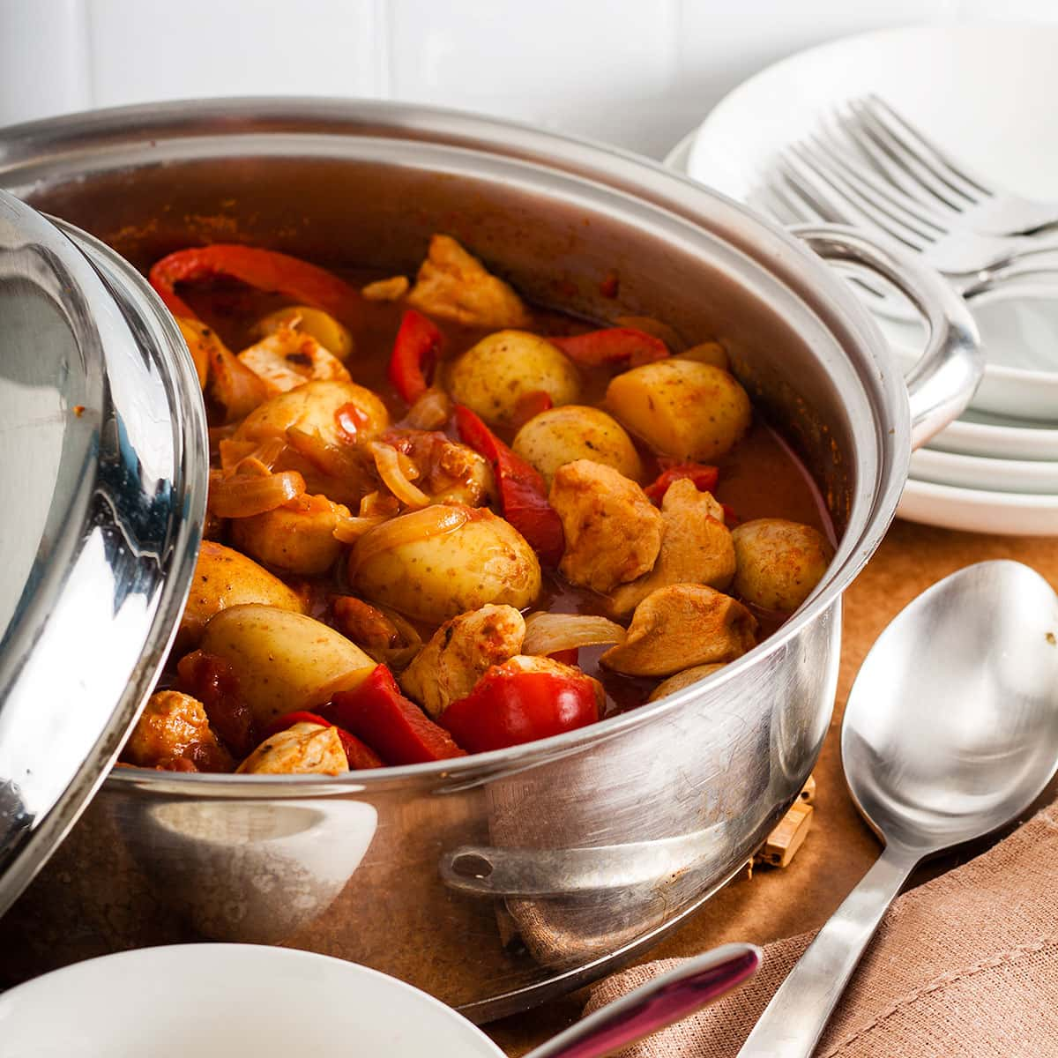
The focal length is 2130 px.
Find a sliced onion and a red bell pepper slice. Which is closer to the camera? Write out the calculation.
Sliced onion: at (408, 530), depth ≈ 58.7 cm
Red bell pepper slice: at (253, 274), depth ≈ 73.3 cm
Compare the depths: 58.7 < 73.3
Closer: sliced onion
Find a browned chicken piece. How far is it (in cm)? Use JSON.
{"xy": [682, 631], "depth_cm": 56.0}
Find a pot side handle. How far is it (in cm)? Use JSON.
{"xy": [938, 313], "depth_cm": 57.9}
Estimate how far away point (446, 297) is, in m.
0.721
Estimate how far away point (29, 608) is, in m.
0.445
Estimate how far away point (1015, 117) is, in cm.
82.3
